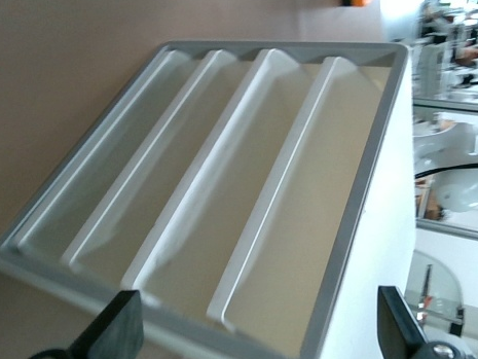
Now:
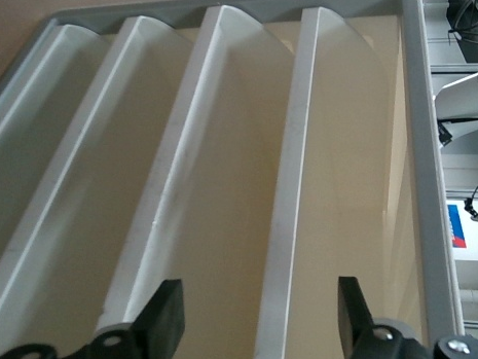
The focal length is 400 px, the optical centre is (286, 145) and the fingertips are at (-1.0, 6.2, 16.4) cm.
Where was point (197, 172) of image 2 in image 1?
[231, 160]
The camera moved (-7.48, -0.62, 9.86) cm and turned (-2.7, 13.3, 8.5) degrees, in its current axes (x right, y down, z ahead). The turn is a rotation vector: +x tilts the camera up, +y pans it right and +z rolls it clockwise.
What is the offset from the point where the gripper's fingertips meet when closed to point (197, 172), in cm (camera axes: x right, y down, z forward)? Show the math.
Same point in image 1: (231, 160)
Lens distortion: small
Without the rotation = (231, 160) rotated by (2.7, -13.3, -8.5) degrees = (134, 157)
Disparity in x = 134 - 197 = -63 px
Pixels from centre = 134 - 286 = -152 px
Depth = (focal length × move right - pixels from centre × move ahead) / disparity = (400 × (-7.48) - (-152) × 9.86) / (-63) = (-2992 - (-1498.72)) / (-63) = -1493.28 / (-63) = 23.7 cm
Right of the camera = (x - centre x) × depth / focal length = (197 - 286) × 23.7 / 400 = -5.3 cm
Down from the camera = (y - centre y) × depth / focal length = (172 - 145) × 23.7 / 400 = 1.6 cm
Offset = (right, down, depth) - fingertips = (-5.3, 1.6, 23.7) - (-1.0, 6.2, 16.4) = (-4.3, -4.6, 7.3) cm
Between the fingers? no
